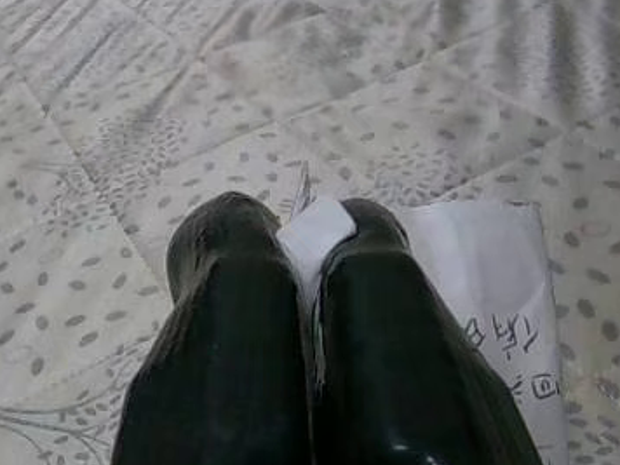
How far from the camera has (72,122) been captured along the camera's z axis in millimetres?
401

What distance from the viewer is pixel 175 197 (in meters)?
0.34

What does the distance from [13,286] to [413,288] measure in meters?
0.27

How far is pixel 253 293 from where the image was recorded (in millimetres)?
69

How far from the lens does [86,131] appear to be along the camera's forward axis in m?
0.39

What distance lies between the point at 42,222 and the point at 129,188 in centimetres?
4.5

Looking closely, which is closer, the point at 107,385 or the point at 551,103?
the point at 107,385

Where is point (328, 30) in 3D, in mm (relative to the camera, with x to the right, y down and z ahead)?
(11, -128, 447)

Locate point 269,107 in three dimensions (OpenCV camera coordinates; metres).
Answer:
(-0.023, -0.069, 0.389)

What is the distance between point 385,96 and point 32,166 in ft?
0.64

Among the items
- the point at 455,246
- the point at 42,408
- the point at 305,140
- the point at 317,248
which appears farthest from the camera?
the point at 305,140

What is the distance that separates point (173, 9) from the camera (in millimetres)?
499

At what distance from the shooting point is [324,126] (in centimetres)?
36.9

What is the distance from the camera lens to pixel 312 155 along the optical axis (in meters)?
0.35

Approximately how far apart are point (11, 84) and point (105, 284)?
22.0cm

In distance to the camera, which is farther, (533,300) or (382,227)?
(533,300)

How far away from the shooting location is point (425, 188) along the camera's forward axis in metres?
0.32

